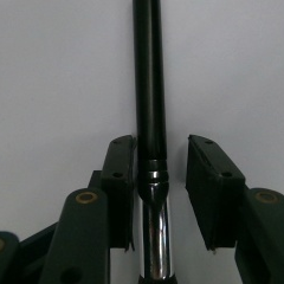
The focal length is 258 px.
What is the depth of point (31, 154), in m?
0.11
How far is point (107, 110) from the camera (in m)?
0.11
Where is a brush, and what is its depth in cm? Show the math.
Position in the image: (149, 89)
Endpoints: (138, 142), (166, 141)
Size in pixels = sqrt((166 - 138)^2 + (142 - 141)^2) = 28 px
Physical size: about 1.0 cm
Distance = focal length * physical size / size in pixels = 258 * 1.0 / 28 = 9.2 cm
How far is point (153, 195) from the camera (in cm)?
8.9
